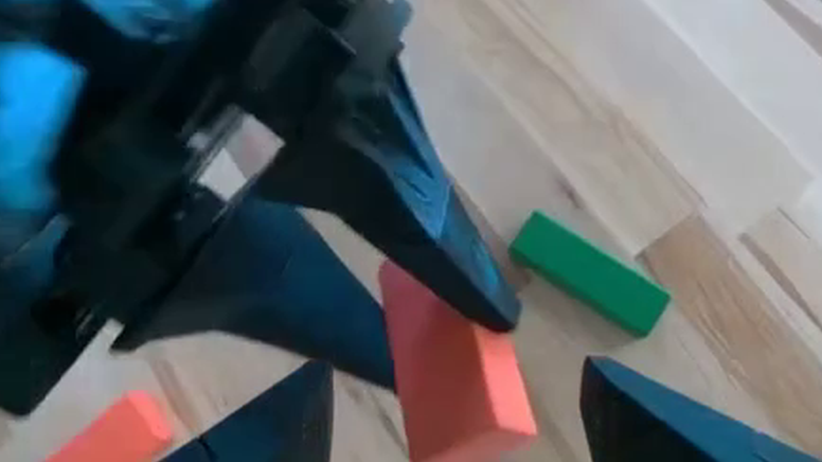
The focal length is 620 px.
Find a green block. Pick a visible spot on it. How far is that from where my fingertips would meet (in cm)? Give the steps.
Where the fingertips would meet: pixel (465, 381), depth: about 10.9 cm
Green block: pixel (597, 279), depth: about 28.4 cm
Forward = object depth - fingertip depth = 28.4 - 10.9 = 17.5 cm
Right of the fingertips: about 7.8 cm
Down from the fingertips: about -1.7 cm
Total distance = sqrt(forward^2 + right^2 + down^2) = sqrt(17.5^2 + 7.8^2 + (-1.7)^2) = 19.2 cm
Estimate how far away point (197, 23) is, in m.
0.113
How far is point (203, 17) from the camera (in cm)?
11.3
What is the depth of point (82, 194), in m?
0.123
